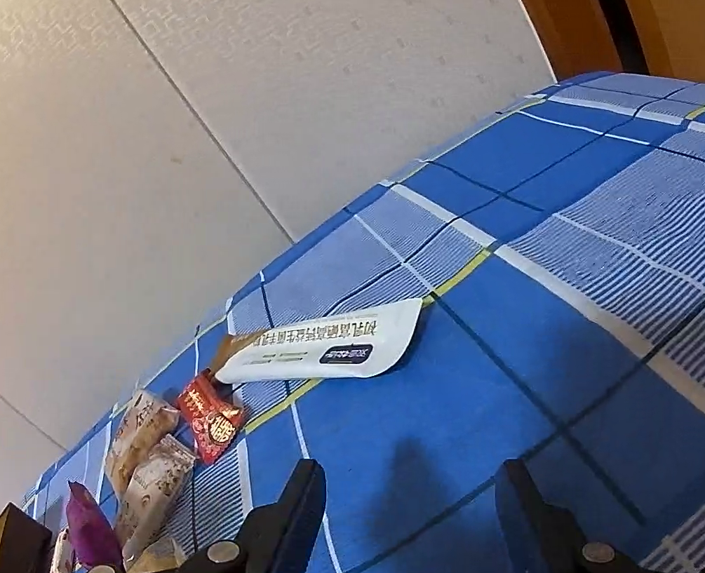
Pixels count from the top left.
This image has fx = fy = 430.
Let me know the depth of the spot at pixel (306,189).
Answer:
41.7cm
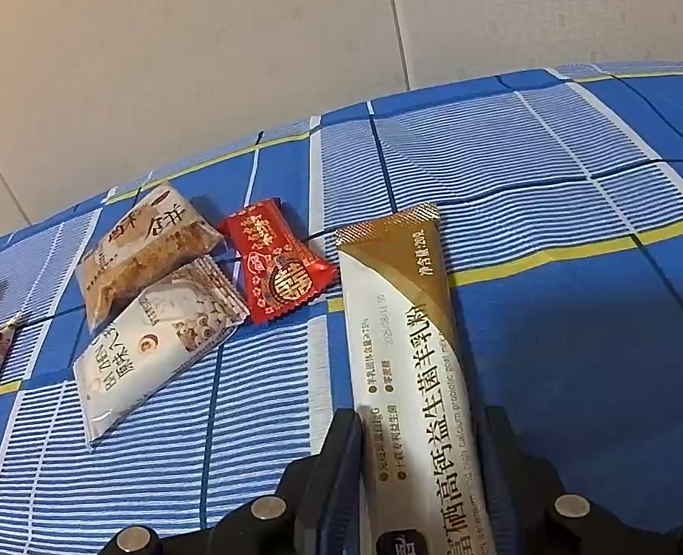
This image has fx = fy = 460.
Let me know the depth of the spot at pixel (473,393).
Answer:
12.9cm
